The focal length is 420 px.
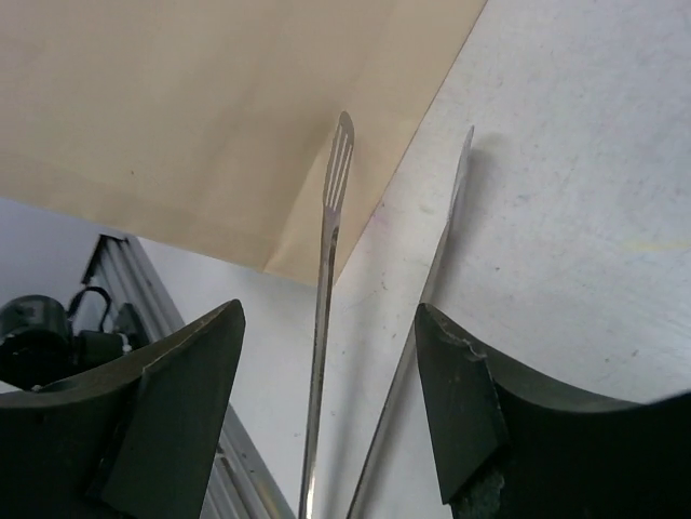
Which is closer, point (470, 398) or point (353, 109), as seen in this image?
point (470, 398)

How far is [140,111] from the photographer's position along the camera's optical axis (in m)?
0.186

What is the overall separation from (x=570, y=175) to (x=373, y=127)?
11.8 centimetres

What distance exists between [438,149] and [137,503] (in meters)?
0.243

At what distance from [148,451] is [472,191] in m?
0.210

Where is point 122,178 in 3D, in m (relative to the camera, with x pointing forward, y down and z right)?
(0.193, -0.040, -0.103)

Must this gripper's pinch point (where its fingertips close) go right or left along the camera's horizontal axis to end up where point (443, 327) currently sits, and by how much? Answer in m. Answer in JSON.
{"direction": "right", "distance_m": 0.034}

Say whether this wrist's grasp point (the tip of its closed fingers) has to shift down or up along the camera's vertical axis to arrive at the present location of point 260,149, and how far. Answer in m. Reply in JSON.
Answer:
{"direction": "up", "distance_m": 0.079}

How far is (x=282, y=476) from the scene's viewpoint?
28.7 cm

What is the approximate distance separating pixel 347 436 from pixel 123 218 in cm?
17.5

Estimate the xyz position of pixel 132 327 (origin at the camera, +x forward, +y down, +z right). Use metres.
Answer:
(0.530, 0.077, -0.270)

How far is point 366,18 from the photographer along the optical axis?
23.1 cm

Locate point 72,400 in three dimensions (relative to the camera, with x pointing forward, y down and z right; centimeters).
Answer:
(6.5, 2.1, -4.2)

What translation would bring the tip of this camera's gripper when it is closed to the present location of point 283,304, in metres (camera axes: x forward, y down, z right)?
(0.188, 0.014, -0.043)

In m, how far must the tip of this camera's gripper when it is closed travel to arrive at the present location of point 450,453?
0.065

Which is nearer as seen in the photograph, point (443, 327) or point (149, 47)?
point (443, 327)

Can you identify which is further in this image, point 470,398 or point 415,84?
point 415,84

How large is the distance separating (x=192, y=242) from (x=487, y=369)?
18.3 cm

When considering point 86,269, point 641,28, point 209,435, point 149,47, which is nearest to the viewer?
point 209,435

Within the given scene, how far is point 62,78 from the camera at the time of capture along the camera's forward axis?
0.166 metres

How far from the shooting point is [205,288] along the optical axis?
1.436ft

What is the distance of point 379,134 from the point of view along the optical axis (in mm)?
270

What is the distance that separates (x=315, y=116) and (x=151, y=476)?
202 mm

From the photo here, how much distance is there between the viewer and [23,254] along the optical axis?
0.677m

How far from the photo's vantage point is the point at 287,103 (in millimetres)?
225

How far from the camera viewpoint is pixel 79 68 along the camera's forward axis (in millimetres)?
168

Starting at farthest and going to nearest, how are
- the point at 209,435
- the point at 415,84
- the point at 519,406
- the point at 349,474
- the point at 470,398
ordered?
the point at 415,84
the point at 349,474
the point at 209,435
the point at 470,398
the point at 519,406
